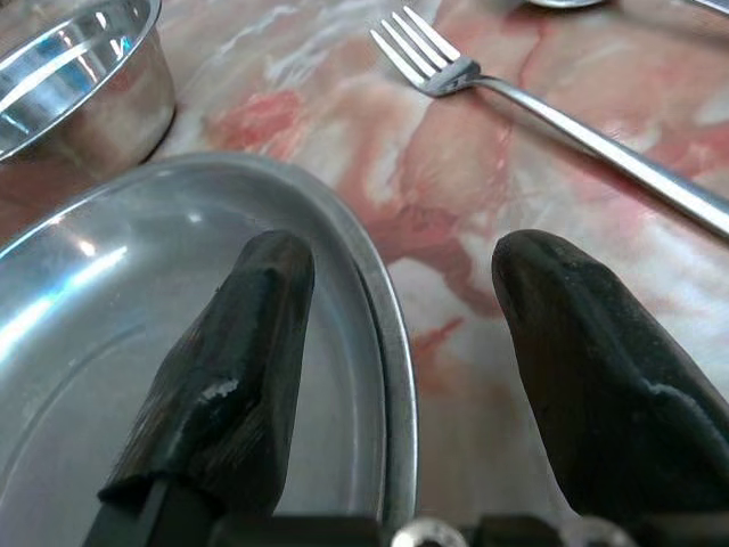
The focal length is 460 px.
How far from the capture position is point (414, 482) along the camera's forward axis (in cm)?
7.7

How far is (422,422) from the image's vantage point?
98 millimetres

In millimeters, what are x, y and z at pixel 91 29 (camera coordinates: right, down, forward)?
(-148, -131, 252)

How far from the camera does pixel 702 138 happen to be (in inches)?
4.86

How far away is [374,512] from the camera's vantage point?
89mm

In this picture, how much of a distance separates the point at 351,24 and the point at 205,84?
0.09 m

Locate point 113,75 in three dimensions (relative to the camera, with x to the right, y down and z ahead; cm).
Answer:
(-10.4, -8.0, 19.2)

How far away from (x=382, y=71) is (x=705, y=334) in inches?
5.88

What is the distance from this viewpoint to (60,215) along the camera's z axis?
0.535ft

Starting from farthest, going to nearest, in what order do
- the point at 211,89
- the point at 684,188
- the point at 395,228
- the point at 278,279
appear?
the point at 211,89 → the point at 395,228 → the point at 684,188 → the point at 278,279

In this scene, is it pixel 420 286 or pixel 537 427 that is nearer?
pixel 537 427

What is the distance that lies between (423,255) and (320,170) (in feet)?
0.19

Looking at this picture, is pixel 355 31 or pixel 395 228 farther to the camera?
pixel 355 31

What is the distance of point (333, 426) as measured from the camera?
0.350 ft

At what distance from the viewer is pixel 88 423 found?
140 mm

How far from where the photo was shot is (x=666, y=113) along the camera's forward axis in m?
0.13

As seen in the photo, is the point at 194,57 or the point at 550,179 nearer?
the point at 550,179

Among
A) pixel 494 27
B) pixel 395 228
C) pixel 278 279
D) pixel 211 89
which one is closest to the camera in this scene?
pixel 278 279

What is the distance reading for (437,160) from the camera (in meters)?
0.15

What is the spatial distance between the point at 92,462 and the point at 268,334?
0.342 feet

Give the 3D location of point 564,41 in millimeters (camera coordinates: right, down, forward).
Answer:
(70, -80, 162)

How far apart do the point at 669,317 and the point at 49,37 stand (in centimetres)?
31.6
